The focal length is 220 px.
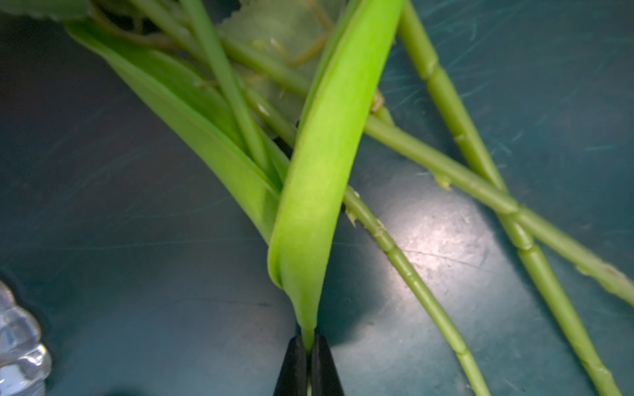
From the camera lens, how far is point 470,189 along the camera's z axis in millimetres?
70

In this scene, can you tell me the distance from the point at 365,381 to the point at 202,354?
0.08m

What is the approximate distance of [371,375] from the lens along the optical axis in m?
0.10

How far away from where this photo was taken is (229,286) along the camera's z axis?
0.09 metres

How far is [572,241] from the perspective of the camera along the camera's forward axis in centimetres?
7.3

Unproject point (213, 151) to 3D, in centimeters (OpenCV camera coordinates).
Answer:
(-3.1, -1.7, 6.8)

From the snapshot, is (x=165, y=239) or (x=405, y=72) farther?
(x=165, y=239)

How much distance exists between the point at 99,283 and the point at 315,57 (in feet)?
0.40

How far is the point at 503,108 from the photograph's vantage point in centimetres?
6.5

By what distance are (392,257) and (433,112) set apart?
4.7 cm

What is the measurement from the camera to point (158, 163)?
0.263 ft

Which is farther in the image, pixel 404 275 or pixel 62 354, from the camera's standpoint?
pixel 62 354

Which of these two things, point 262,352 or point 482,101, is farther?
point 262,352

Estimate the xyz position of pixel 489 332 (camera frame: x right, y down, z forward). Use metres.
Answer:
(0.069, 0.044, 0.087)

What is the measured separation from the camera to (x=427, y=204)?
75mm

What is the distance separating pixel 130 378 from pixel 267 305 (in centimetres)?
8.7

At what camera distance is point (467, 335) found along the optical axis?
0.289 feet
